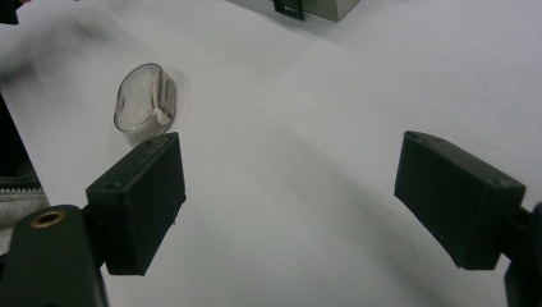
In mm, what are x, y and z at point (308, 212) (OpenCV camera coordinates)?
(20, 30, 141)

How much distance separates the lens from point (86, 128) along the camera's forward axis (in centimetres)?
23.7

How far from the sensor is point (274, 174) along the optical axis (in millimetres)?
157

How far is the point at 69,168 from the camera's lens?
0.722 ft

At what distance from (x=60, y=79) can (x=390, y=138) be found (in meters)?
0.329

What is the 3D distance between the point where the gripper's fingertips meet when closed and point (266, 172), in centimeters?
4.9

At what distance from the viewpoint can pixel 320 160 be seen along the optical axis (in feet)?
0.498

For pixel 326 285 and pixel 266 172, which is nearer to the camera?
pixel 326 285

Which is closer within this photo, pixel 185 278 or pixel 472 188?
pixel 472 188

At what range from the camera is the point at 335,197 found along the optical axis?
140 mm

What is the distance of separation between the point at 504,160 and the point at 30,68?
45.6 cm

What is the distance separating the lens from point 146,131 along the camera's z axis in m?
0.193

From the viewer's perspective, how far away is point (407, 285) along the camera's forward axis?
0.113m

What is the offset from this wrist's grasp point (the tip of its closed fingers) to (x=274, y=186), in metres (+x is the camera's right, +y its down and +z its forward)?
(-0.007, 0.009, 0.042)

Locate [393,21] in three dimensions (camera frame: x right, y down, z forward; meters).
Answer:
(0.081, -0.088, 0.181)

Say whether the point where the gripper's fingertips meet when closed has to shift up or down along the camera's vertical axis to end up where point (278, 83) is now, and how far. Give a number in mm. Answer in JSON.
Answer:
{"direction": "up", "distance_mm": 56}

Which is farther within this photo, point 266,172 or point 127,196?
point 266,172

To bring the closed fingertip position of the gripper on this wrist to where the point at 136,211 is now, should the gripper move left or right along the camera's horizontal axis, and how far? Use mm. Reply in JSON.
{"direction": "left", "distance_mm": 43}

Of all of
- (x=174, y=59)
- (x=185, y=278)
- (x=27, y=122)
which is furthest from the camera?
(x=27, y=122)

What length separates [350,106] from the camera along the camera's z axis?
6.34 inches

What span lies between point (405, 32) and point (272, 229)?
0.146 metres

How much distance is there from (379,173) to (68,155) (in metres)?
0.239

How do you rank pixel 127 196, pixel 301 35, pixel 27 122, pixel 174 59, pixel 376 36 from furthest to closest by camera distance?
1. pixel 27 122
2. pixel 174 59
3. pixel 301 35
4. pixel 376 36
5. pixel 127 196

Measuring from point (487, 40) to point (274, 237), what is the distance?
15.9 centimetres

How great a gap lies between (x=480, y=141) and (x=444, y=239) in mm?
76

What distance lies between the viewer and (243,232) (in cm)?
14.7

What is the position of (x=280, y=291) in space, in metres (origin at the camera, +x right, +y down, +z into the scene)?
(0.005, 0.063, 0.128)
